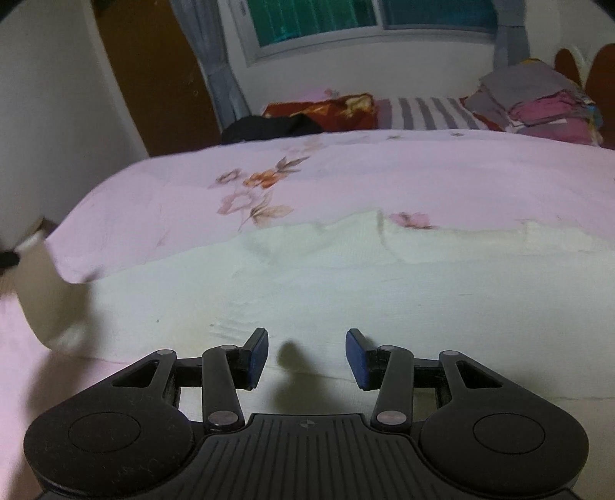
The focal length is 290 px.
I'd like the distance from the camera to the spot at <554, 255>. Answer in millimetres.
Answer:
Around 176 millimetres.
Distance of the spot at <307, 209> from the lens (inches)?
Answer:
Around 11.5 inches.
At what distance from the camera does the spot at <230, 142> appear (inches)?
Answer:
Around 40.2 inches.
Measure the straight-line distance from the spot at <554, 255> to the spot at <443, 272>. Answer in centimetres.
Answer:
Around 11.1 centimetres.
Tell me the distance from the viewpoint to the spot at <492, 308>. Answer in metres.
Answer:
Around 0.164 metres.
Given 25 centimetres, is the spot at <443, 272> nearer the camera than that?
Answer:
Yes.
